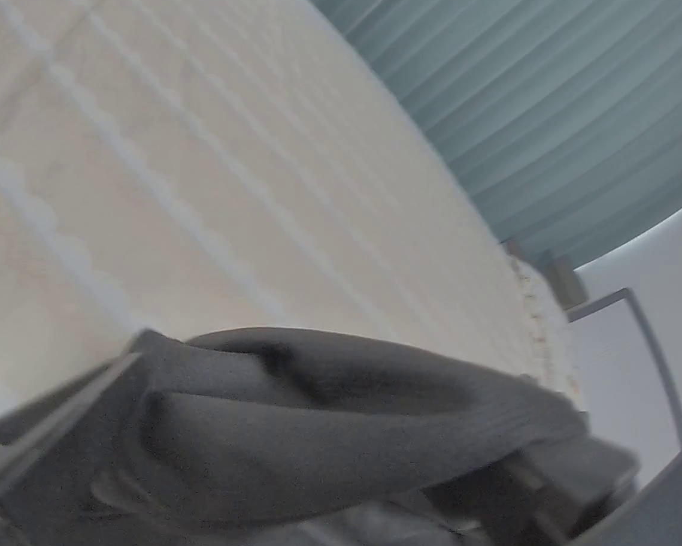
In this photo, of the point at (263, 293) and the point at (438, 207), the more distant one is the point at (438, 207).
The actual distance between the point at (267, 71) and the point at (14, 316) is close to 40 cm.
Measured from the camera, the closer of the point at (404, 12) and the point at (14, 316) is the point at (14, 316).
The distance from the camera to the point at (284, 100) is 35 cm.
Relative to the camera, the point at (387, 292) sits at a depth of 36 cm.
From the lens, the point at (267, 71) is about 35 cm away.
